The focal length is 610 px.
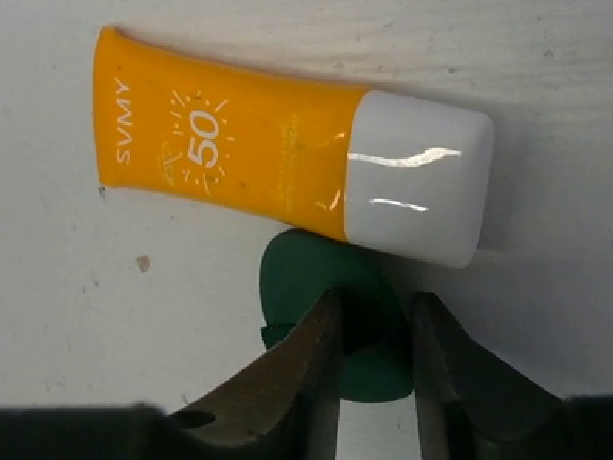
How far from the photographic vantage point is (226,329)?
18.4 cm

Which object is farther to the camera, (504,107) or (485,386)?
(504,107)

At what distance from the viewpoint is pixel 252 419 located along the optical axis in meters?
0.075

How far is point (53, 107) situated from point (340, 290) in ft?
0.369

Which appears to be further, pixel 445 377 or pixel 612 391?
pixel 612 391

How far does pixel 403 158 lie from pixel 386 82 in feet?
0.084

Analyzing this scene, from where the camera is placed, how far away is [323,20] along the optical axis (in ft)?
0.465

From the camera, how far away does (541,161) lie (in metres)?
0.124

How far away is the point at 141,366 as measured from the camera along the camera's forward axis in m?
0.208

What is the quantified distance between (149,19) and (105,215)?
6.3 cm

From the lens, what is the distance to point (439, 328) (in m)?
0.113

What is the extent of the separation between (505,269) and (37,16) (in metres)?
0.154

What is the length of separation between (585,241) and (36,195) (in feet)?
0.565

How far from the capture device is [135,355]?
0.208 m

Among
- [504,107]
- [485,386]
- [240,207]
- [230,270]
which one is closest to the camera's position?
[485,386]

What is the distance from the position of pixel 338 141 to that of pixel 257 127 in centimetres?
2.2

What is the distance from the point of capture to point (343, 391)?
157mm

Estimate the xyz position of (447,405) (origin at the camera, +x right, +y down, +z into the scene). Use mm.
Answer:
(19, 23, 80)

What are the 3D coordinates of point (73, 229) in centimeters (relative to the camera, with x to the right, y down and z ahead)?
(-7.4, 0.0, 20.6)

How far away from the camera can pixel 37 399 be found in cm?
24.3

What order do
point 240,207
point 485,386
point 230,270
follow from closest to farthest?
point 485,386
point 240,207
point 230,270

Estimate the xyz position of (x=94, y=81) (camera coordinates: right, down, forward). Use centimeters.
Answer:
(-5.7, -4.1, 17.3)

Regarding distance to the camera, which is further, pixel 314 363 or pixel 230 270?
pixel 230 270
